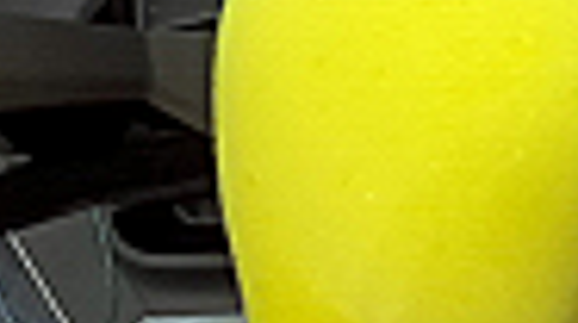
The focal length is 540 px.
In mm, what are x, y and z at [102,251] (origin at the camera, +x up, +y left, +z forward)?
(-76, 156, 488)

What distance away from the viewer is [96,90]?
222 mm

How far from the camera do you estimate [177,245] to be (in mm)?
444

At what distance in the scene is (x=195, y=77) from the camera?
0.256 metres

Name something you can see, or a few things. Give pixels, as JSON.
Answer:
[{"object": "yellow sponge", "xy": [487, 127]}]

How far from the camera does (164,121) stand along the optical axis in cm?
26.9

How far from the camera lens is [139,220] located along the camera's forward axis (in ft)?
1.545

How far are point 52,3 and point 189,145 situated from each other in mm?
286

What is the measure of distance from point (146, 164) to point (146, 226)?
0.748 feet

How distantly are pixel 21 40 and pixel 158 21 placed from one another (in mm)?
301

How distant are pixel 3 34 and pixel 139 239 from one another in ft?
0.949

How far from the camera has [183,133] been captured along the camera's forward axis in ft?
0.897

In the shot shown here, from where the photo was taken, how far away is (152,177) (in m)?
0.258

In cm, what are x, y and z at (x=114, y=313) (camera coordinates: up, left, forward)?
(-12.9, 14.6, 49.0)

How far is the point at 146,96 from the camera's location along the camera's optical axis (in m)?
0.248
